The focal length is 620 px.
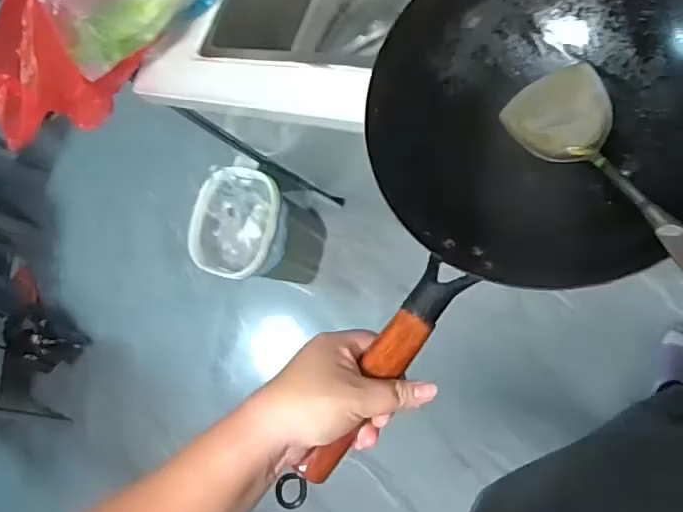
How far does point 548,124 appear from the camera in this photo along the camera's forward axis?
1.748 ft

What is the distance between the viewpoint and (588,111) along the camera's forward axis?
52.0 centimetres

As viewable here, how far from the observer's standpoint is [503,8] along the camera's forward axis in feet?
1.791

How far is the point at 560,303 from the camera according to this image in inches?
54.17

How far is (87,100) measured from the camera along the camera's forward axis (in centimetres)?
103.6

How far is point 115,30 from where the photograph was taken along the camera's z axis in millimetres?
956

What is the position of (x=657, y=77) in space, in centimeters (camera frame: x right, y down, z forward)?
(27.7, -16.1, 48.1)

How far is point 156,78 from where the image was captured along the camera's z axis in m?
1.105

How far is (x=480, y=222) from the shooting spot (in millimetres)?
499

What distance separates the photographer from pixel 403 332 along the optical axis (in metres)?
0.436
